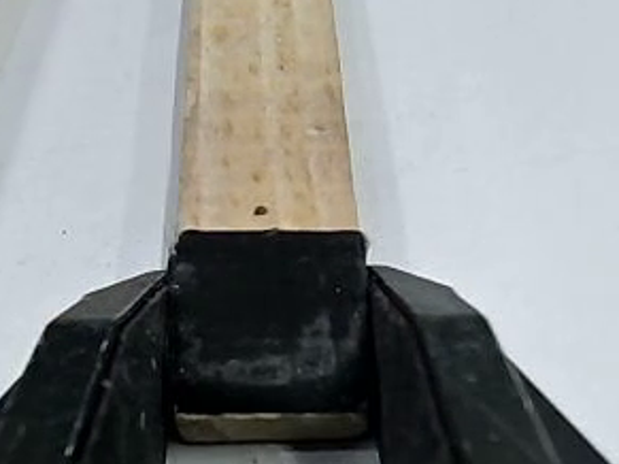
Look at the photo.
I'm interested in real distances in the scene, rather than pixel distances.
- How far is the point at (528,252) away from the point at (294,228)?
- Roughly 46 mm
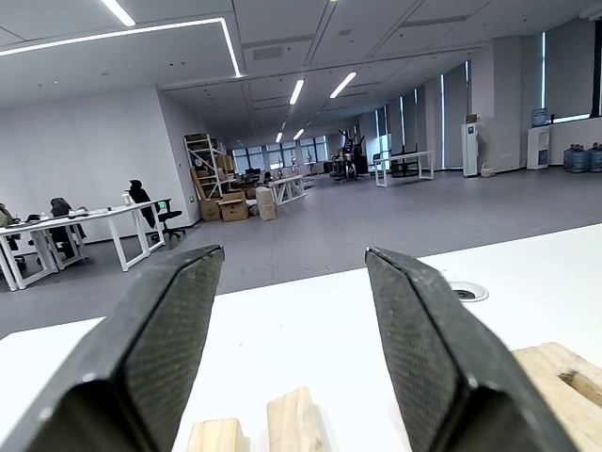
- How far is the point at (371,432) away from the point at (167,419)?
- Roughly 197 mm
